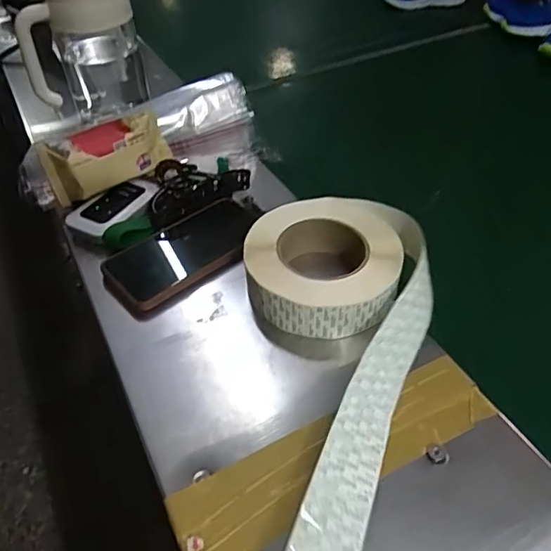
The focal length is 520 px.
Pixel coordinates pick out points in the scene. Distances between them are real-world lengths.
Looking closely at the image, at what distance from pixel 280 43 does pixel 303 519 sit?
1.40 m

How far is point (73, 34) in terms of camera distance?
2.082 ft

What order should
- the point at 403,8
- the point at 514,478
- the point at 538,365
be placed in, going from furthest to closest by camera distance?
the point at 403,8
the point at 538,365
the point at 514,478

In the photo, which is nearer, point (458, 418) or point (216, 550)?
point (216, 550)

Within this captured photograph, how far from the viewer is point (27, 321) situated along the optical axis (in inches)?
59.47

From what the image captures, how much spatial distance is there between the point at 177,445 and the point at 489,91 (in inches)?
32.74

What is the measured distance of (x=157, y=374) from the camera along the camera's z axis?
41.4 centimetres

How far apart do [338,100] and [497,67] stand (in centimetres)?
29.2

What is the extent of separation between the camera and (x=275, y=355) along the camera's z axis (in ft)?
1.43

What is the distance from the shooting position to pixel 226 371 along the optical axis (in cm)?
41.5

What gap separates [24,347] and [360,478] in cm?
138.5

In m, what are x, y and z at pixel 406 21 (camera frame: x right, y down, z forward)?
(0.304, -0.588, 1.203)

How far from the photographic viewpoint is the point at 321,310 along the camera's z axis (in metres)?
0.41

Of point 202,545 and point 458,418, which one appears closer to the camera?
point 202,545

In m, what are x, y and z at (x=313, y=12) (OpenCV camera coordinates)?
(0.104, -0.727, 1.436)

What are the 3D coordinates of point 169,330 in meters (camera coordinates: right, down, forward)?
(-0.093, 0.048, 0.452)

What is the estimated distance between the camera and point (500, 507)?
13.36 inches

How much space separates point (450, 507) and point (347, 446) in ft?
0.25

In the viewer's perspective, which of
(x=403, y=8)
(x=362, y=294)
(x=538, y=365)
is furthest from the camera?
(x=403, y=8)

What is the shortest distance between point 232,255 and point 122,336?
12.8 centimetres

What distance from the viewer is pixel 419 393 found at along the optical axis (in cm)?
39.8

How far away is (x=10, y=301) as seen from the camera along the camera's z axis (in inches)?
60.89
